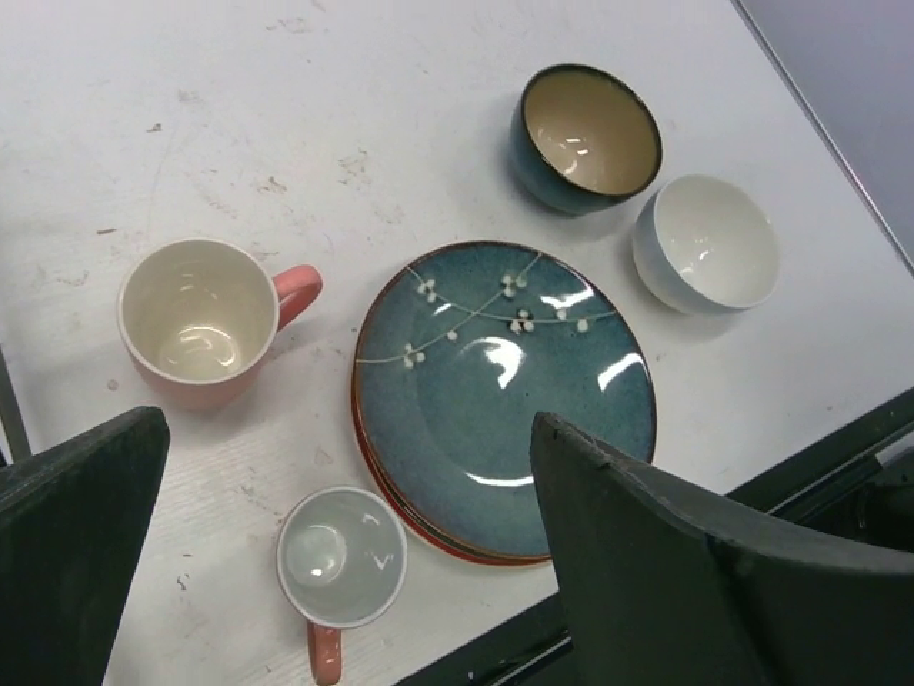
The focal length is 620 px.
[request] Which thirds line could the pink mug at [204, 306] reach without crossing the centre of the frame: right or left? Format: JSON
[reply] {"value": "left"}
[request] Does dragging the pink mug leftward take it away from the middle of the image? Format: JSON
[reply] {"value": "yes"}
